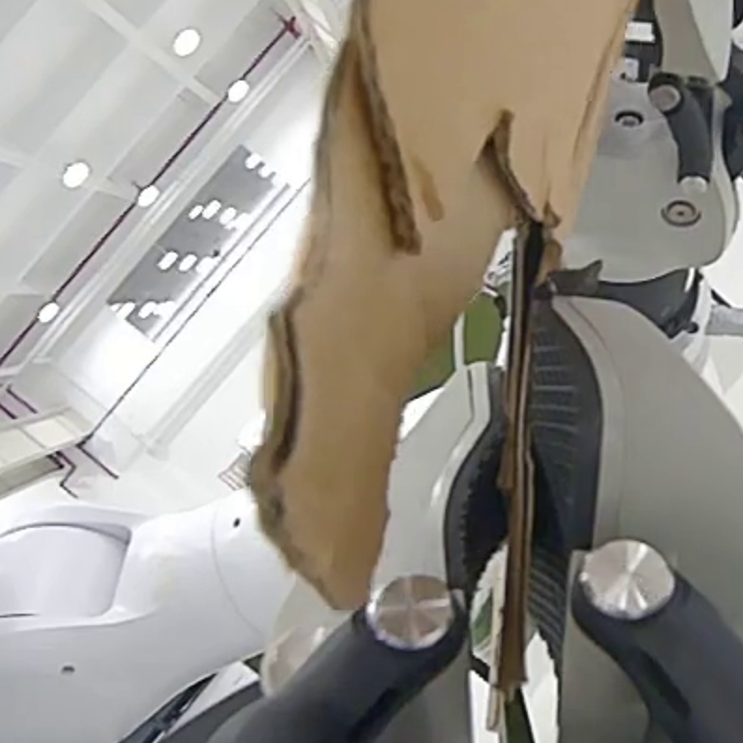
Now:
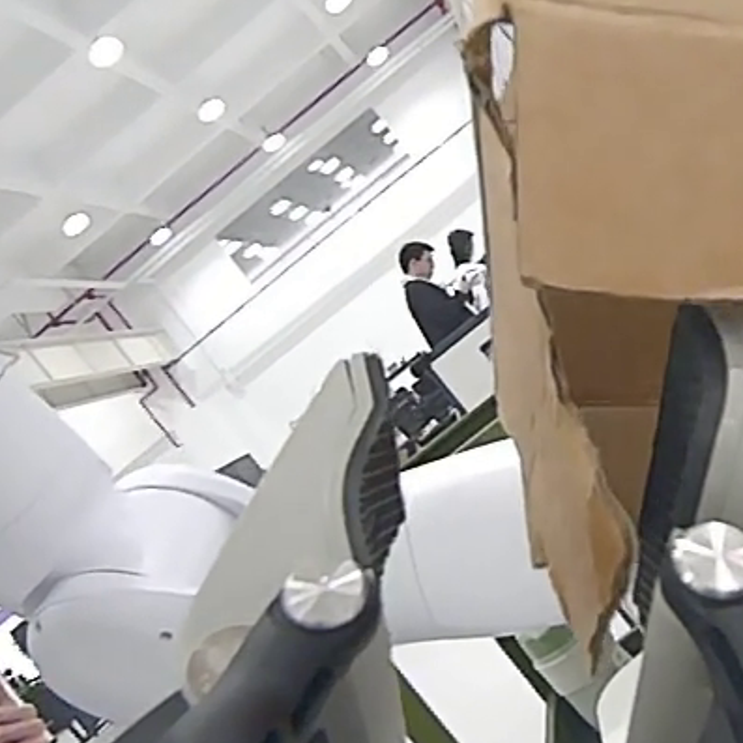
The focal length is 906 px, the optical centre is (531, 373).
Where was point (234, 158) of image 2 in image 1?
[110, 218]
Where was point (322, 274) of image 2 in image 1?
[224, 319]
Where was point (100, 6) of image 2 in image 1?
out of view
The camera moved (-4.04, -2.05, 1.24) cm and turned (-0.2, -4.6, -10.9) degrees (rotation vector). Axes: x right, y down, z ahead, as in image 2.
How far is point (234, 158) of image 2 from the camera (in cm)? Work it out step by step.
Match in image 1: (110, 218)
Lens distortion: small
Corrected for the turn = (110, 218) rotated by (0.2, 4.6, 10.9) degrees = (230, 152)
Shift in y = 152 - 158 = -6 px, too small to triangulate
Depth ~ 660.3 cm
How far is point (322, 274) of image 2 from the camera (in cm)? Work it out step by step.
Match in image 1: (224, 319)
Lens distortion: small
Corrected for the turn = (224, 319) rotated by (0.2, 4.6, 10.9) degrees = (318, 268)
Shift in y = 268 - 274 = -6 px, too small to triangulate
Depth ~ 631.0 cm
